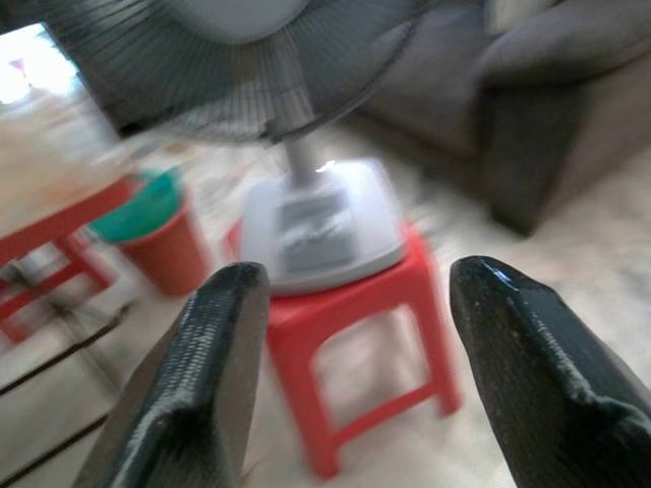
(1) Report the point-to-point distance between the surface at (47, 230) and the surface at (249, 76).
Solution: 21.7 centimetres
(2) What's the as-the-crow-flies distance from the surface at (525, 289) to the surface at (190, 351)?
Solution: 5.8 centimetres
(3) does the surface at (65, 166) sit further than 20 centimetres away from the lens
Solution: Yep
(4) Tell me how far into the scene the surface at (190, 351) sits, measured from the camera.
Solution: 6.1 centimetres
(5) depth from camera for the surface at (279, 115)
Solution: 40.2 centimetres
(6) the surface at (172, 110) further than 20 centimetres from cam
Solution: Yep
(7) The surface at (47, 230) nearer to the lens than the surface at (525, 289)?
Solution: Nope
